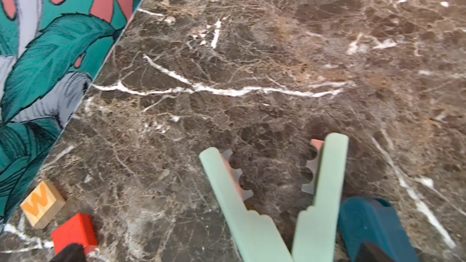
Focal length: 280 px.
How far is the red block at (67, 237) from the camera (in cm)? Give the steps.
Actual span ~ 3.6 cm
Endpoints: (53, 241), (94, 230)
Span in the image = sqrt((94 - 53)**2 + (241 - 230)**2) = 42 px
Distance = focal length * actual span / span in the image = 280 * 3.6 / 42 = 24.0 cm
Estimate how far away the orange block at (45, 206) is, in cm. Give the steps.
Actual span ~ 3.2 cm
Endpoints: (30, 193), (55, 215)
Span in the image = sqrt((55 - 30)**2 + (215 - 193)**2) = 33 px
Distance = focal length * actual span / span in the image = 280 * 3.2 / 33 = 27.2 cm
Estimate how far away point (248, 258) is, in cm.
19.2
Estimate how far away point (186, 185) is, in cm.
25.5
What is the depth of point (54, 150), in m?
0.311
